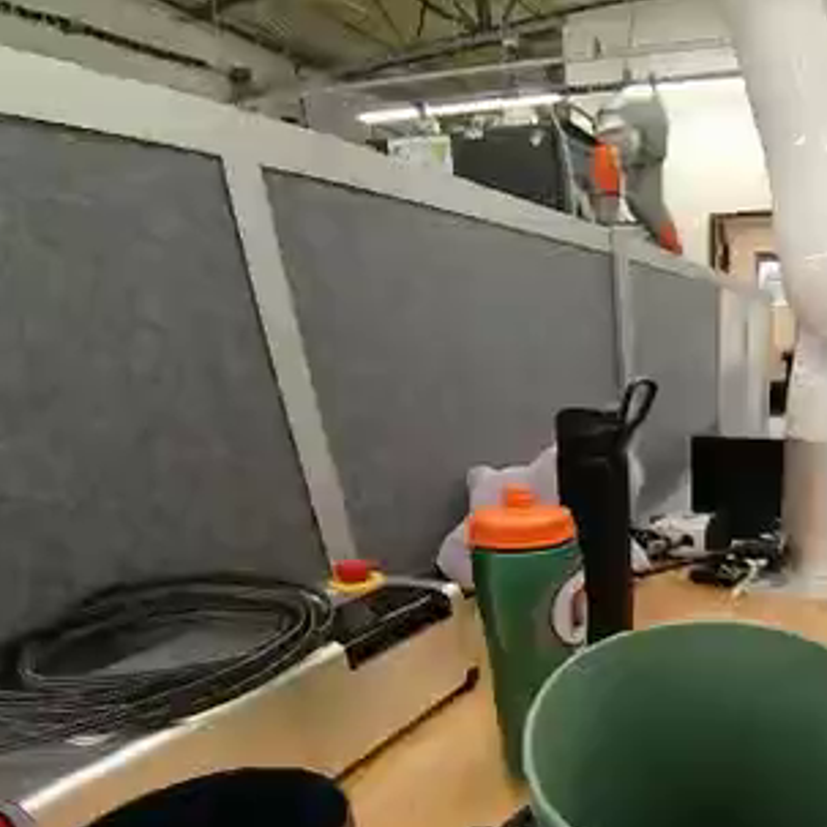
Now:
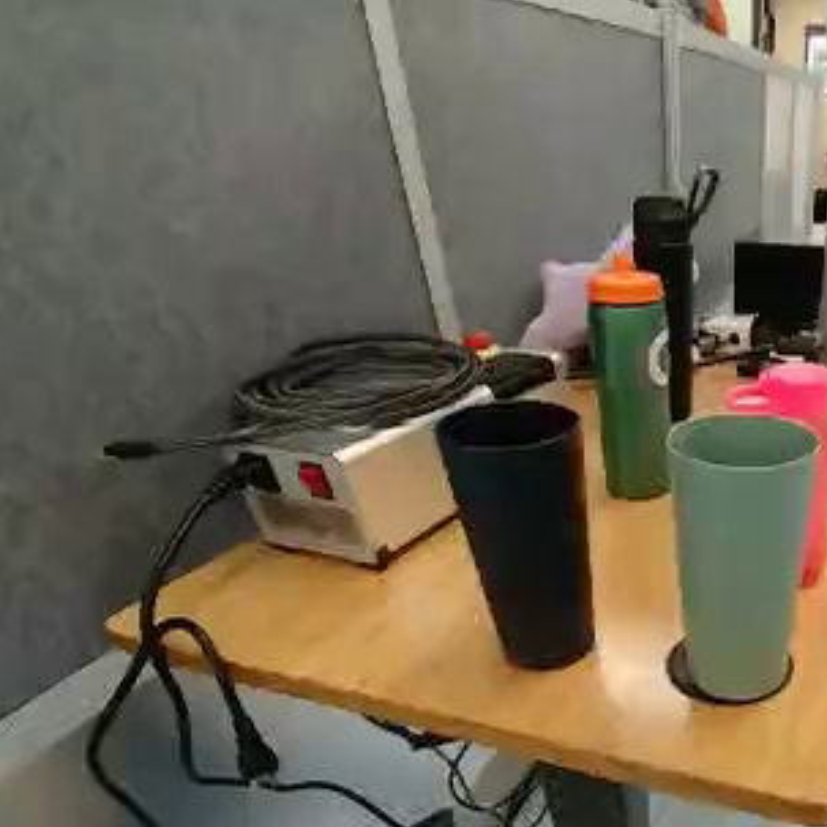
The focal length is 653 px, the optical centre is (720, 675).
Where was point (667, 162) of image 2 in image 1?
[619, 360]
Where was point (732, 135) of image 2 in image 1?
[687, 337]
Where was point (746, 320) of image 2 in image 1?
[701, 521]
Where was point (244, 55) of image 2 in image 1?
[37, 251]
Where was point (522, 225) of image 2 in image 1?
[445, 429]
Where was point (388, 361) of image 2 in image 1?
[220, 606]
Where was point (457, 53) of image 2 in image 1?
[363, 257]
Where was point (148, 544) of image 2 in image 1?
out of view
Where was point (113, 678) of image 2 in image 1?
out of view
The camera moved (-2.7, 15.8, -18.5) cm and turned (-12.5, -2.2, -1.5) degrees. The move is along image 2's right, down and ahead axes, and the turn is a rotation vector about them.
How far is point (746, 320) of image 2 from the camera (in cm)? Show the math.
In image 1: (701, 521)
Lens distortion: small
Corrected for the turn = (701, 521) rotated by (12.5, 2.2, 1.5) degrees = (732, 360)
Parallax in y = 360 - 320 = 40 px
Pixels from centre = 360 - 675 = -315 px
Depth = (focal length · move down - pixels from centre · move ahead) / parallax = (653 · 15.8 - (-315) · (-18.5)) / 40 = (10317.4 - 5827.5) / 40 = 4489.9 / 40 = 112.2 cm
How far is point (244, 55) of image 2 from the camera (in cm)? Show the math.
In image 1: (37, 251)
Lens distortion: too large to triangulate
Depth ≈ 56.6 cm
